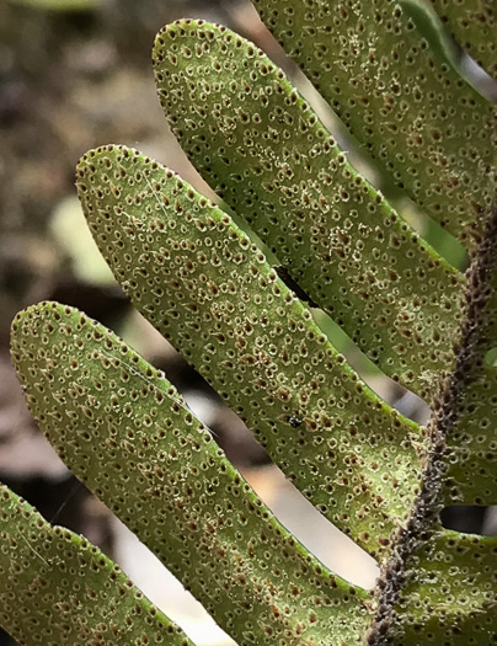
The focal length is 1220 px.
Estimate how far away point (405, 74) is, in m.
0.04
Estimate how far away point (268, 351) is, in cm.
4.6
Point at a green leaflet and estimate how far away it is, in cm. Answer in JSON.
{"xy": [251, 342], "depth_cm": 4.6}
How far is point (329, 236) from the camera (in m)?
0.04
